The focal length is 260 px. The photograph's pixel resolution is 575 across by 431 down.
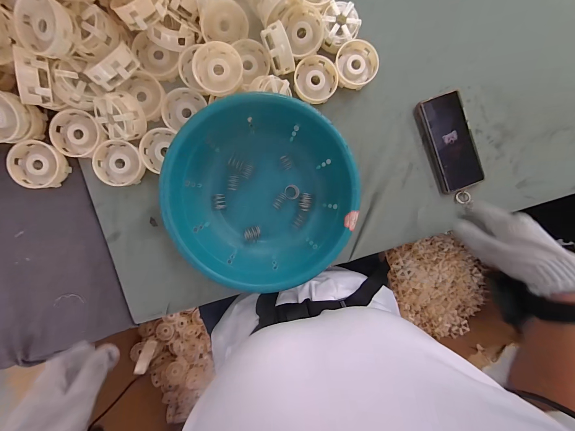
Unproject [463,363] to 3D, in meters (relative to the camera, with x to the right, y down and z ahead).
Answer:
(0.161, 0.136, 0.235)

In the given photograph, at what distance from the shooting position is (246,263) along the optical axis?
1.297 feet

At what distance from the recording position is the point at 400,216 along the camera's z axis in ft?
1.53

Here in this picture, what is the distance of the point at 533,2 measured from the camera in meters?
0.48

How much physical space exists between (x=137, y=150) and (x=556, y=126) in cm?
73.3

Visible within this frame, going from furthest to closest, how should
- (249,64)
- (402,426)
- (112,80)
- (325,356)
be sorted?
(249,64), (112,80), (325,356), (402,426)

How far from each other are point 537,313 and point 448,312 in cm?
76.5

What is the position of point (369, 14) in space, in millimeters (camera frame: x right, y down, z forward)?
(144, -353, 450)

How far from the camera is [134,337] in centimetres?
104.2

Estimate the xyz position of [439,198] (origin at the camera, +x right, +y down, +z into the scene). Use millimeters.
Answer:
(277, -31, 465)

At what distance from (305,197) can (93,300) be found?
1.270 ft

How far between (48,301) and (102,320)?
82 mm

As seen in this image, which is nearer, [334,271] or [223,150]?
[223,150]

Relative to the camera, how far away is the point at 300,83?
0.42 meters

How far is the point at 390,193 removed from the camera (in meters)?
0.46

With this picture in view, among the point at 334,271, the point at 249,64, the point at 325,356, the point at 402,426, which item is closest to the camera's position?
the point at 402,426

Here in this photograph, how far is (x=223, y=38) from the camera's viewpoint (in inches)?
15.42

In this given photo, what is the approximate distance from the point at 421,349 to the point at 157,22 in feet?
1.66

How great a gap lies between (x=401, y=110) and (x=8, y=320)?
2.388 feet

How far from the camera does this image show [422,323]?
98.9cm

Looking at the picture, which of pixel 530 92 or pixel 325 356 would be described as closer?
pixel 325 356

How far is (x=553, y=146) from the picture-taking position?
484 mm

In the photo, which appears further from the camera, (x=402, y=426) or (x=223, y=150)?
(x=223, y=150)
